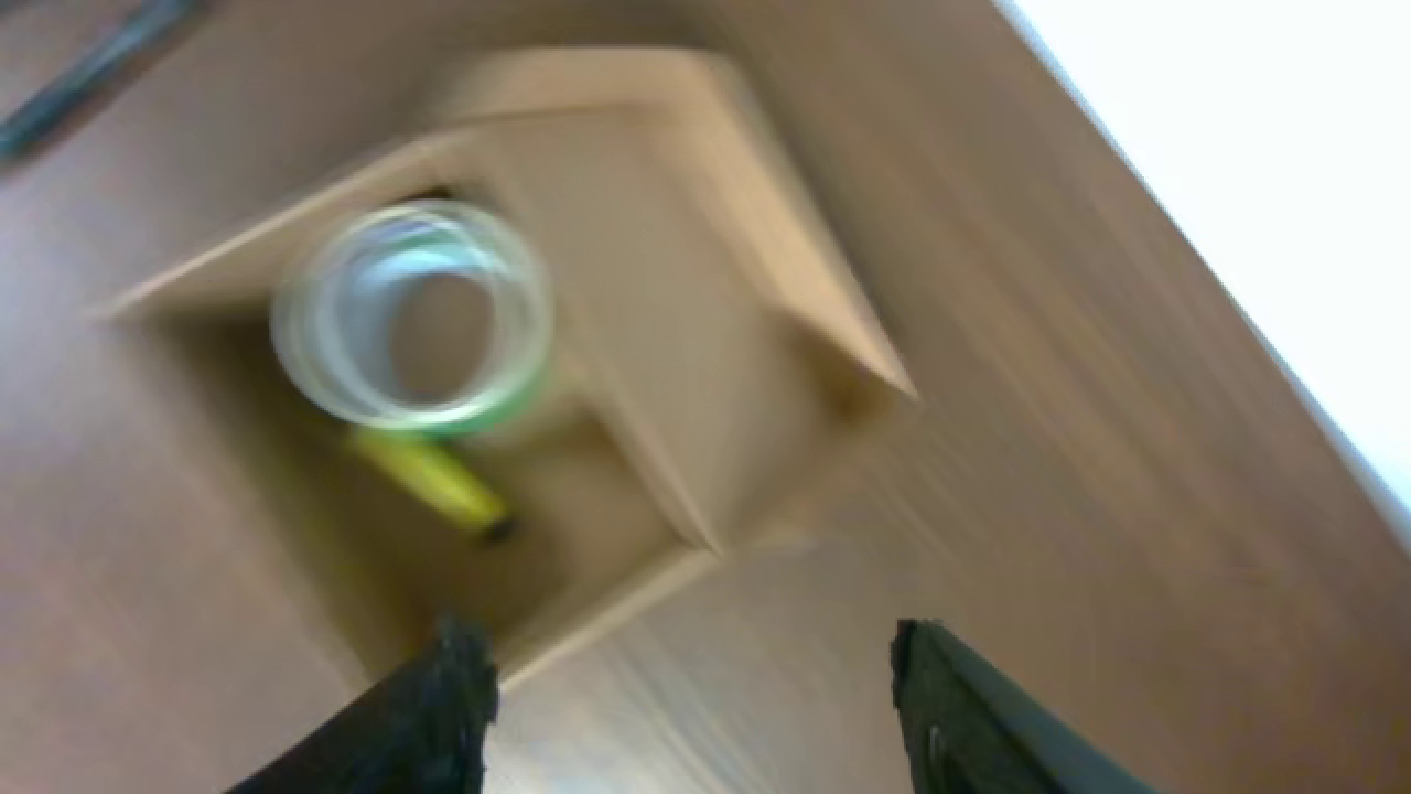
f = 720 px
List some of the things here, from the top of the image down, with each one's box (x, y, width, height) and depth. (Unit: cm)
cardboard box: [110, 49, 803, 637]; 37.7 cm
yellow marker: [348, 428, 166, 112]; 35.7 cm

